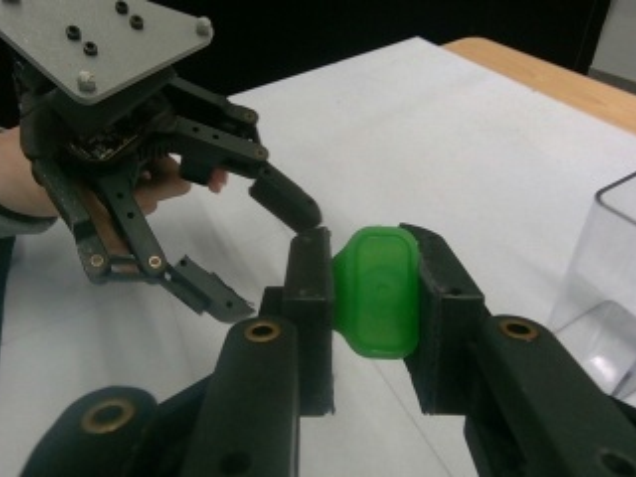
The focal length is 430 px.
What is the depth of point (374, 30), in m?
1.001
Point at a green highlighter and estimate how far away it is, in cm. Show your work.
Pixel: (376, 263)
Opposite edges: (376, 227), (376, 356)
Span in the image = 356 - 227 = 129 px
Physical span ~ 2.6 cm
Depth = focal length * physical span / span in the image = 430 * 2.6 / 129 = 8.7 cm
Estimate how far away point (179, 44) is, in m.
0.162
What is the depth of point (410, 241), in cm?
8.9
